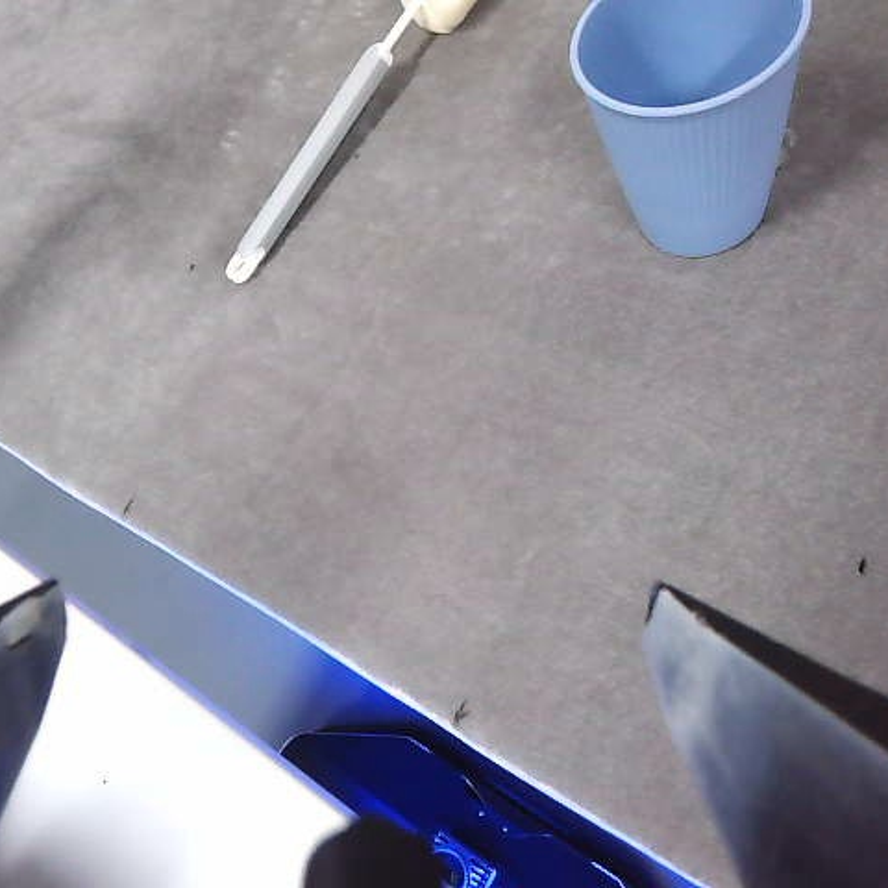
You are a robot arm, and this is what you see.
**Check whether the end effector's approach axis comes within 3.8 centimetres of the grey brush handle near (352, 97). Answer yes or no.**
No.

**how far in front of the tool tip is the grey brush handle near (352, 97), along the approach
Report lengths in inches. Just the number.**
16.4

